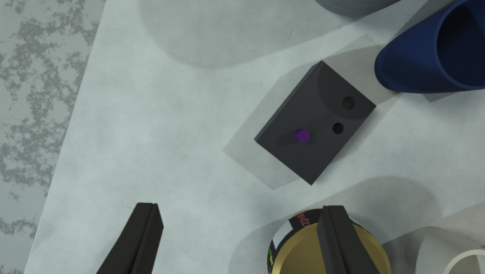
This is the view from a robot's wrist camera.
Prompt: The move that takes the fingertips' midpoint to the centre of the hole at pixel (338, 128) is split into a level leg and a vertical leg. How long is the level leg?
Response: around 7.7 cm

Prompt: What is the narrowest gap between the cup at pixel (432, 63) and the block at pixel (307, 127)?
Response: around 1.9 cm

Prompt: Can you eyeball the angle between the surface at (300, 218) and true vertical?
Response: around 0°

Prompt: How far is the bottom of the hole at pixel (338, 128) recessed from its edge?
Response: around 1.2 cm

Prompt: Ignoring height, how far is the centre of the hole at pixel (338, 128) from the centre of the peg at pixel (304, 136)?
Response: around 2.7 cm

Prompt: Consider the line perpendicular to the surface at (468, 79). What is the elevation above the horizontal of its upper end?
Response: around 2°

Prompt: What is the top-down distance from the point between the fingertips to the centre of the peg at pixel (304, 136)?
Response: around 5.1 cm

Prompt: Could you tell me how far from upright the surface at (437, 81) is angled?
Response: around 0°

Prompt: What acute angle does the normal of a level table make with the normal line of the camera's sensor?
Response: around 5°

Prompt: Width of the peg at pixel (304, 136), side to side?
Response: around 0.8 cm

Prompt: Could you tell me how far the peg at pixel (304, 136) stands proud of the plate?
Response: around 1.2 cm

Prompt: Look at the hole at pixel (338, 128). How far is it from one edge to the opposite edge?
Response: around 0.8 cm

